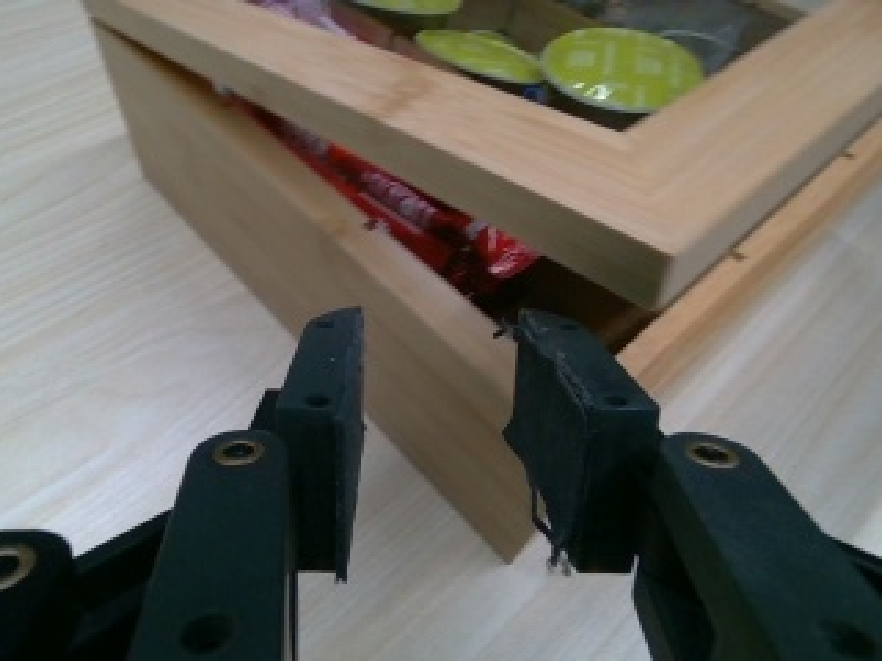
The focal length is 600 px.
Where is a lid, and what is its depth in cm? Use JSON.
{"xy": [621, 70], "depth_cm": 19.9}
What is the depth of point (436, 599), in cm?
17.5
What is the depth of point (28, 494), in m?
0.19
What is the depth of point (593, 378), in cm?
8.2
